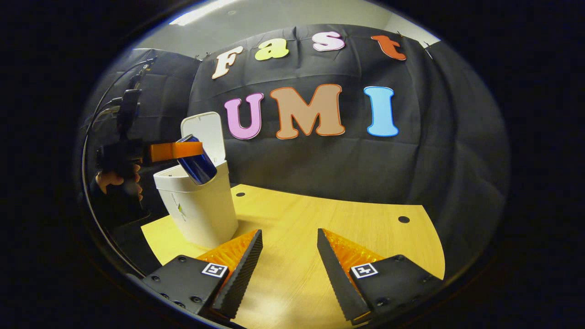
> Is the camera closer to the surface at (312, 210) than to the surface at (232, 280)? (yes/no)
No.
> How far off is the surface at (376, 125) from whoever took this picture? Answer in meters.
Approx. 0.547 meters.
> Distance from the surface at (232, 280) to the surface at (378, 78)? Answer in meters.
Approx. 0.858 meters.
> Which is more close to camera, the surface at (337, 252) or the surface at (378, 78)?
The surface at (337, 252).
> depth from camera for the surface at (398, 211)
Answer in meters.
Approx. 0.523 meters.
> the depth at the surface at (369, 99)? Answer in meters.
Approx. 0.515 meters.
